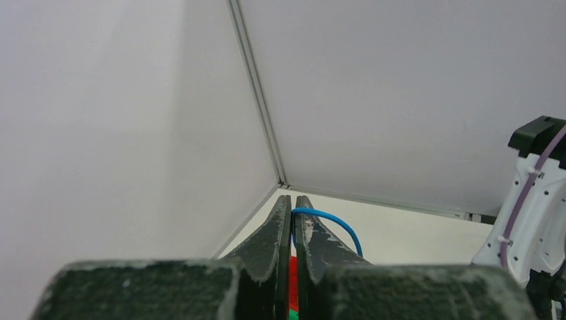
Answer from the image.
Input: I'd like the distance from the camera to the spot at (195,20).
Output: 82.9 centimetres
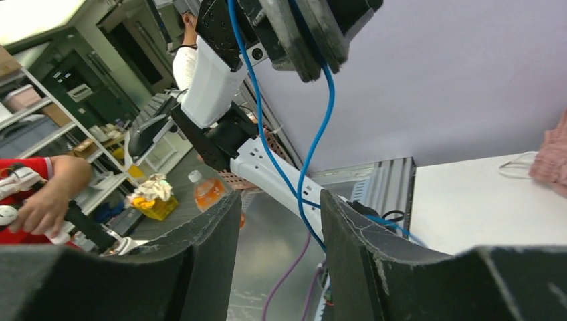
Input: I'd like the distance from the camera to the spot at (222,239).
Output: 10.6 centimetres
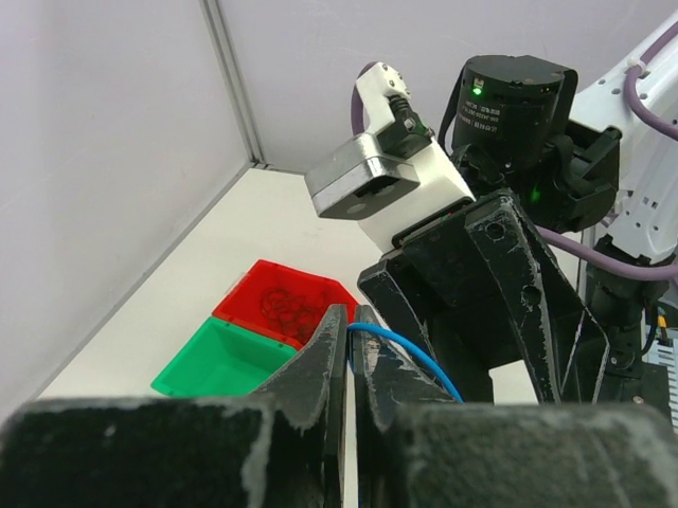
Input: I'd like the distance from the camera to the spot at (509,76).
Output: 24.6 centimetres
